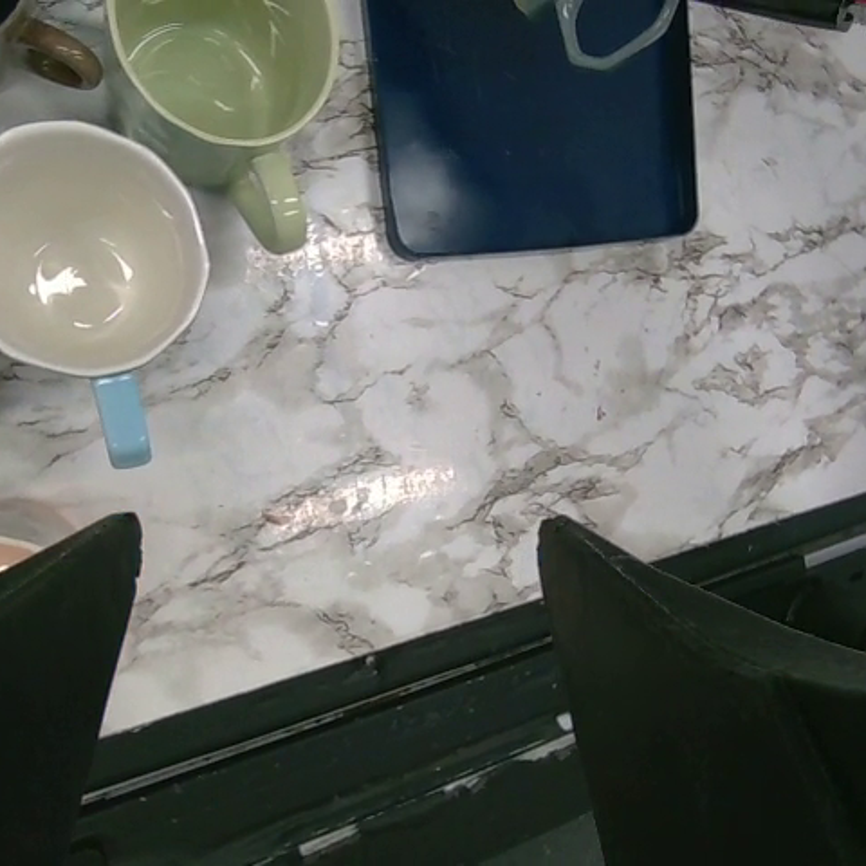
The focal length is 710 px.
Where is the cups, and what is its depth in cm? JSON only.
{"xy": [74, 271], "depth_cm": 31.5}
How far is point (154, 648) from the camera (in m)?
0.363
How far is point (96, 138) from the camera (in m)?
0.229
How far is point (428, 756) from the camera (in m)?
0.430
